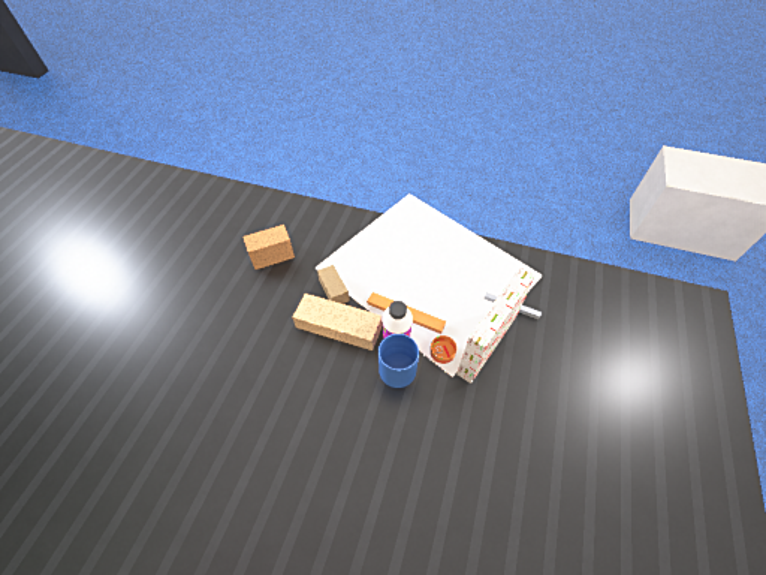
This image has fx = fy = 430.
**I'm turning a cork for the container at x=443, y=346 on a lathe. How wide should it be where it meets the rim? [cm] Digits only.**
4

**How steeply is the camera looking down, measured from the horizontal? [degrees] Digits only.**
55

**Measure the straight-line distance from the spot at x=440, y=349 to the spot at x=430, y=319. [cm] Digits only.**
6

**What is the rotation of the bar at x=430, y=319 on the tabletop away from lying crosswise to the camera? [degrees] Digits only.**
26

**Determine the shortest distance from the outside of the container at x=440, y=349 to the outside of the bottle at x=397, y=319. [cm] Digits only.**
4

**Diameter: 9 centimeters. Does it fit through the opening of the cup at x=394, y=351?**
No

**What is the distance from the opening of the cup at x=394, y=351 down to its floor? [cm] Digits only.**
7

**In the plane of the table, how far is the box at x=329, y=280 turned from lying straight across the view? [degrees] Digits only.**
63

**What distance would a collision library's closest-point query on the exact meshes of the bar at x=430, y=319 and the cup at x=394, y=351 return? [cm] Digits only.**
7

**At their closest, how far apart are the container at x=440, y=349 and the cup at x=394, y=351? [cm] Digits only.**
3

